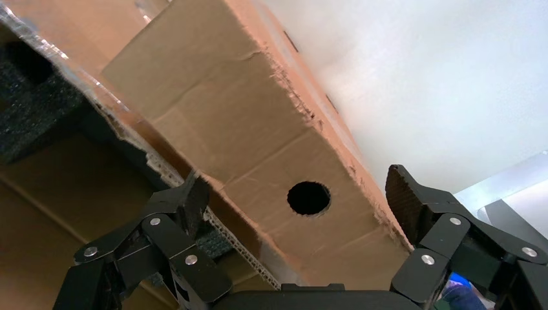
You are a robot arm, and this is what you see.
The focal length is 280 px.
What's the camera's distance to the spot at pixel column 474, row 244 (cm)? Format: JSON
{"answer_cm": 10.0}
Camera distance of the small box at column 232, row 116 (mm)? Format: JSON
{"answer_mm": 103}
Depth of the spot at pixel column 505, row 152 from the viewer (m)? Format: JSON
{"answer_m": 0.402}
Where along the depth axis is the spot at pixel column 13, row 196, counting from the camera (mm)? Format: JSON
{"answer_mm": 329}
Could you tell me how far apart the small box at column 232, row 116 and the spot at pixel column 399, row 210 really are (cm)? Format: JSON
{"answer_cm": 9.6}
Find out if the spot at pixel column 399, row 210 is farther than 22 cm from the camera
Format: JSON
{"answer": false}
